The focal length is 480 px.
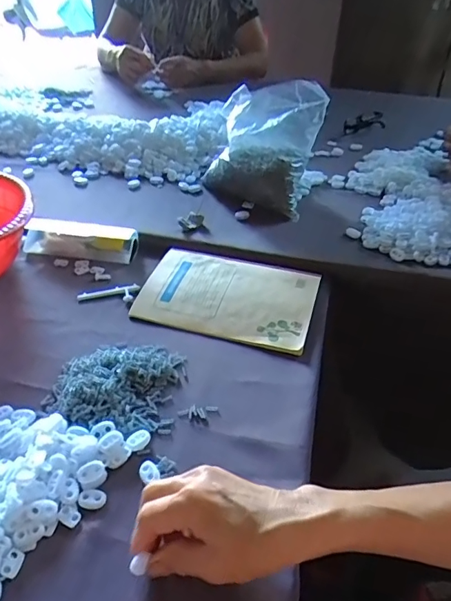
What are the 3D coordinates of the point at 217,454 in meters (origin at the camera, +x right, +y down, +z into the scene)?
(-0.007, 0.137, 0.426)

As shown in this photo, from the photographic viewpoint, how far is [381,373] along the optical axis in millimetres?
771

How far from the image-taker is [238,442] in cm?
43.8

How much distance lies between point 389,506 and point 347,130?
0.867m

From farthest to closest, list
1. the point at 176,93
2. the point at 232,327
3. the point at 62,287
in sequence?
the point at 176,93 > the point at 62,287 > the point at 232,327

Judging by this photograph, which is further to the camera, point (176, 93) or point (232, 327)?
point (176, 93)

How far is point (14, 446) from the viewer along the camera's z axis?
41.6cm

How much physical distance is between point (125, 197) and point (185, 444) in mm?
500

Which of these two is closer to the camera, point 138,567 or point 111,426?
point 138,567

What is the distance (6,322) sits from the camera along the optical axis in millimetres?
568

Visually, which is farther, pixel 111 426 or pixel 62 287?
pixel 62 287

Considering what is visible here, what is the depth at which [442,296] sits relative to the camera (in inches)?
25.31

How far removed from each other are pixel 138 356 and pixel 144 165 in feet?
1.574

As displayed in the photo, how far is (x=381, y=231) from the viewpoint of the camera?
2.278ft

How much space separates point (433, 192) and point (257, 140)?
29.3 centimetres

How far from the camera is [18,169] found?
0.867 m

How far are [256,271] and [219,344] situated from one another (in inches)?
5.19

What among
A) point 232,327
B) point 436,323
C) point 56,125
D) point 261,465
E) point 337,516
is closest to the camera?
point 337,516

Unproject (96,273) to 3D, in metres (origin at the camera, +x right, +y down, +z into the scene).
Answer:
(-0.174, -0.037, 0.644)

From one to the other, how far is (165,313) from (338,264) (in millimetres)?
245

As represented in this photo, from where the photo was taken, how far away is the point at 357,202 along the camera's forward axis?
0.796 meters

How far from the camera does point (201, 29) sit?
1530 mm

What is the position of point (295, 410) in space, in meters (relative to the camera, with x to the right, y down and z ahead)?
(0.068, 0.106, 0.462)
